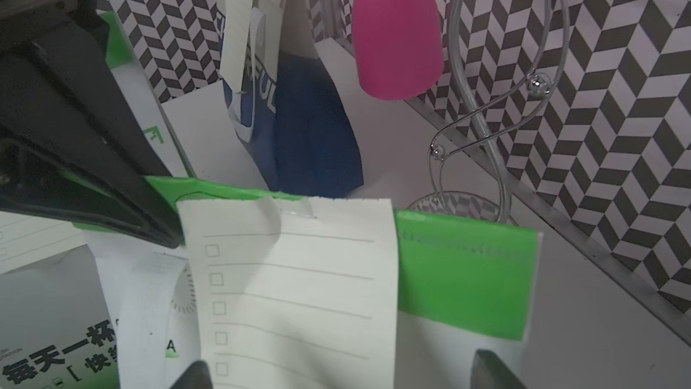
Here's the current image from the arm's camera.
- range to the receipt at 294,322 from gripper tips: 2.3 centimetres
